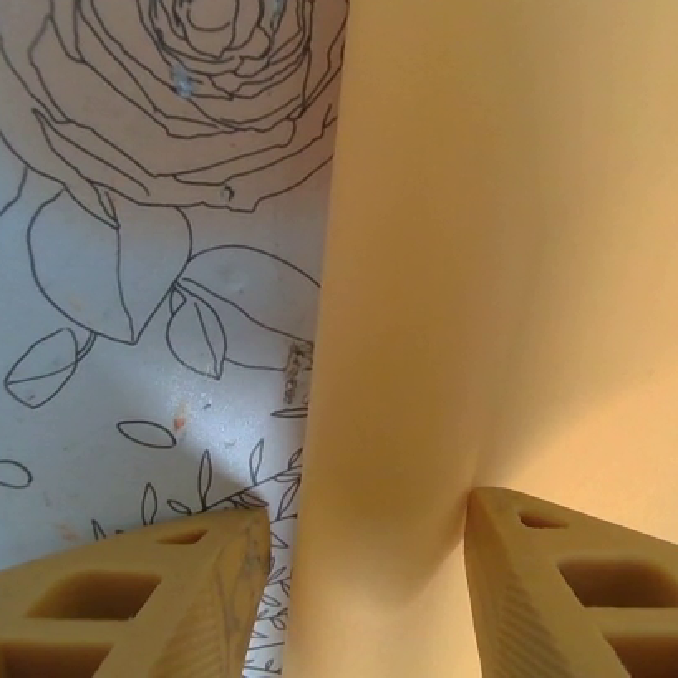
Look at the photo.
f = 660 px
(1) fingertips to the orange-yellow paper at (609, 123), full move in tool frame pls
Answer in centimeters. No need to be exact.
Solution: The move is 3 centimeters to the right, 6 centimeters up and 1 centimeter forward.
